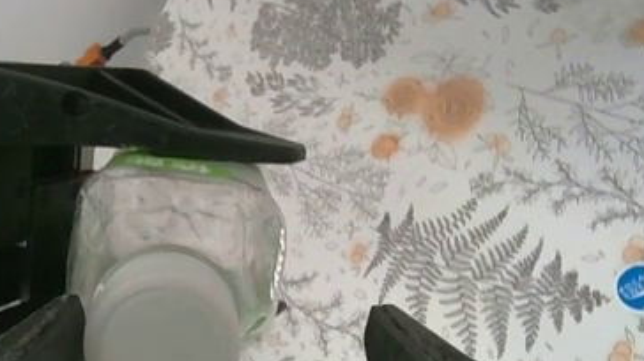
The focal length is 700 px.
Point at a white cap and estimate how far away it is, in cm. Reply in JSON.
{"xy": [163, 333], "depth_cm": 14.0}
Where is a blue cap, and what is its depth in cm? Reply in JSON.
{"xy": [643, 291], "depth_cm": 36.6}
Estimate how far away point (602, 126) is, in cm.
41.2
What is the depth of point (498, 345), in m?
0.42
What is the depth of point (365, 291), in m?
0.50
